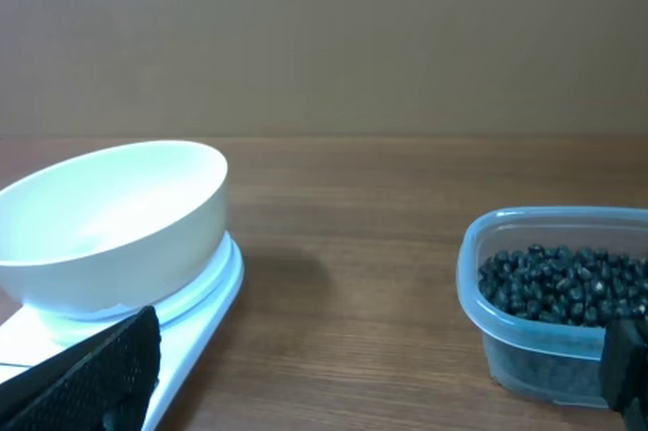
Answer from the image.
- On which side, left or right, of the fingers is the white bowl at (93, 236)? Format: JSON
- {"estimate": "left"}
- How much lateral travel brings the tool tip in line with the white scale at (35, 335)? Measure in centimeters. Format: JSON Use signs: + is right.
- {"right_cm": -24.2}
- How far is the white scale beyond where the jaws currently end, along the gripper axis? Measure in centimeters. Format: JSON
- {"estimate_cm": 16.9}
- What forward distance along the gripper's axis separates the fingertips from the white bowl? Measure in centimeters. Format: JSON
- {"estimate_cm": 25.2}
